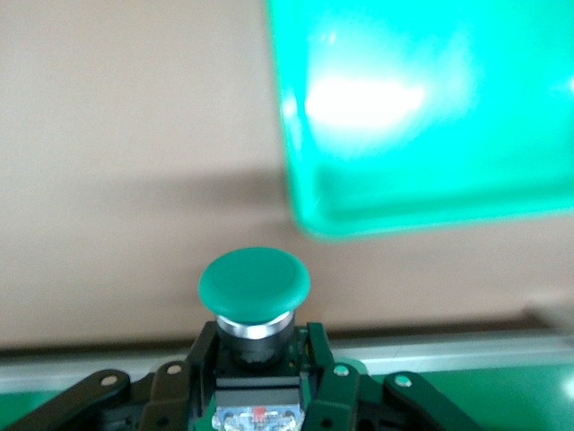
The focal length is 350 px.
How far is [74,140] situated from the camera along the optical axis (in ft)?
0.886

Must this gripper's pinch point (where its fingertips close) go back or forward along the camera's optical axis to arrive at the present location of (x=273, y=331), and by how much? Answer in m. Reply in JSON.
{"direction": "back", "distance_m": 0.042}

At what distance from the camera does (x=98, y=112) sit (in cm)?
26.6

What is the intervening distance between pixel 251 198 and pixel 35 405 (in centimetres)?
21.2

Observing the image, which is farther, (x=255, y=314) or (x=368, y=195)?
(x=368, y=195)

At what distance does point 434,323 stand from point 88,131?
32.3 cm

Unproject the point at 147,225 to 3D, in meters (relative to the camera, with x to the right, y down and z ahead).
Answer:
(-0.116, 0.007, 0.283)

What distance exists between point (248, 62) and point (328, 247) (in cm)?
15.4

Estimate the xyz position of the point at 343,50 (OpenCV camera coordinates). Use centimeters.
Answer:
(4.0, -12.2, 25.3)

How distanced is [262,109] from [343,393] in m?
0.210

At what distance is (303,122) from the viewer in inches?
10.12

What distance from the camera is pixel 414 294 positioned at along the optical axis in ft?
0.953

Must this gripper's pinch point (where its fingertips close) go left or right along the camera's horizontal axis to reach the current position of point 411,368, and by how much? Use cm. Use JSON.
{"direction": "right", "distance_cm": 9.3}

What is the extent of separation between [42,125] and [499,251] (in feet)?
1.238

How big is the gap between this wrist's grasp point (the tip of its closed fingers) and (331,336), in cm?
15.1

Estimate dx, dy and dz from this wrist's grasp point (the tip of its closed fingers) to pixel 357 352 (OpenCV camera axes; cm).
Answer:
(6.0, 3.8, 8.6)

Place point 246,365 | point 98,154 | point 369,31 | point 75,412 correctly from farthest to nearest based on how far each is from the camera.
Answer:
point 98,154 > point 369,31 > point 246,365 > point 75,412

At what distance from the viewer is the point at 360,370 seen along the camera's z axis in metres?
0.222

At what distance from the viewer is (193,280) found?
0.959ft

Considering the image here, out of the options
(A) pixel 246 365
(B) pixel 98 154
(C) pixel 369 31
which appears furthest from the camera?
(B) pixel 98 154

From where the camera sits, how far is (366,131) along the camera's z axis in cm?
26.4

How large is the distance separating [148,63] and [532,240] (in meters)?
0.331

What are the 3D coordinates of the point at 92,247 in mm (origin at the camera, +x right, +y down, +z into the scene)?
(-164, 25, 288)

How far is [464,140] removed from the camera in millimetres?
264

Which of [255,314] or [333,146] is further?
[333,146]

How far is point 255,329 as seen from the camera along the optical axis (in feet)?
0.390
